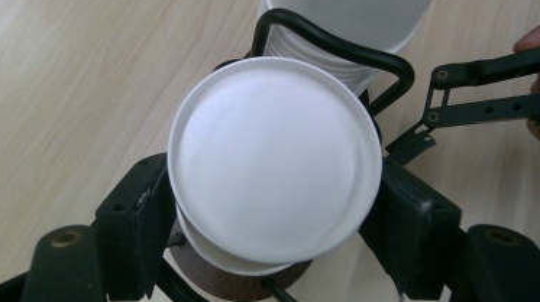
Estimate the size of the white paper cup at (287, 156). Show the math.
Actual span ≈ 5.4 cm
Edge pixels: (174, 194), (374, 127)
Apparent span = √((374 − 174)² + (194 − 127)²) = 211 px
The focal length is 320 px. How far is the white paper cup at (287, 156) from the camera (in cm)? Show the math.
Depth = focal length × actual span / apparent span = 320 × 5.4 / 211 = 8.2 cm
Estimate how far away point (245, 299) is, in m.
0.200
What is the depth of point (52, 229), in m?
0.217
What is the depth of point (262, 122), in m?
0.083
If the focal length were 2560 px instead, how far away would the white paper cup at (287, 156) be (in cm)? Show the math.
Depth = focal length × actual span / apparent span = 2560 × 5.4 / 211 = 65.5 cm
